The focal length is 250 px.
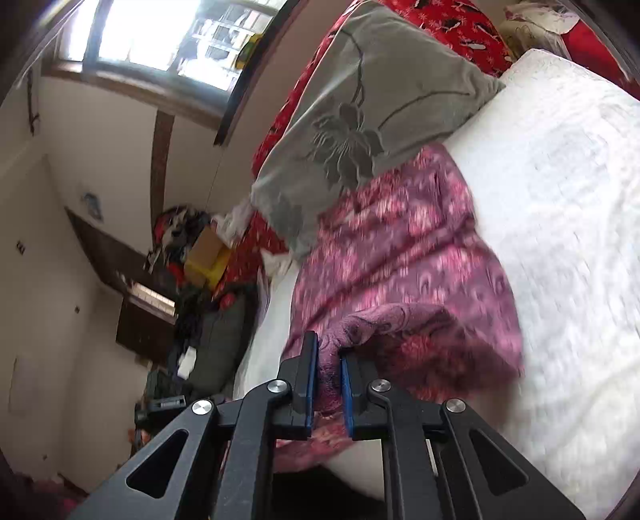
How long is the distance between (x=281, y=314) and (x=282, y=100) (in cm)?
69.2

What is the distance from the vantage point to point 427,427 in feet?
0.201

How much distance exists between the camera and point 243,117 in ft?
2.391

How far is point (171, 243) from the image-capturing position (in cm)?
99.3

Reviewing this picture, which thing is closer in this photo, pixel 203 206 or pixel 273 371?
pixel 273 371

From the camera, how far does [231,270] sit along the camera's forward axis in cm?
106.7

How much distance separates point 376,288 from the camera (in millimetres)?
317

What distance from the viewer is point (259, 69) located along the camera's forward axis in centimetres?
57.9

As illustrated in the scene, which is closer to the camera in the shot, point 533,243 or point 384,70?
point 533,243

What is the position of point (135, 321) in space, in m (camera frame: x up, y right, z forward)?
(-0.674, -2.603, 2.614)

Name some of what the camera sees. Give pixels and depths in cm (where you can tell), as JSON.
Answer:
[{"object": "white bed cover", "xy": [560, 199]}, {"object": "window", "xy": [159, 36]}, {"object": "grey flower-printed cushion", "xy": [380, 100], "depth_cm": 32.4}]

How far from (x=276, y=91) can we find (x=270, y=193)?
416 mm

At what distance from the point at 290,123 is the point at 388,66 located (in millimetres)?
244

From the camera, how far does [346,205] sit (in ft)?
1.524

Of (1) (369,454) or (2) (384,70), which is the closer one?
(1) (369,454)

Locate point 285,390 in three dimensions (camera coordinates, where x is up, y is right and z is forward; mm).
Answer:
(-39, -13, 75)

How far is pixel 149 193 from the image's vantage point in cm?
106.1

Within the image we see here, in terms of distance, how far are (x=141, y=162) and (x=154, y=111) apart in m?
0.319
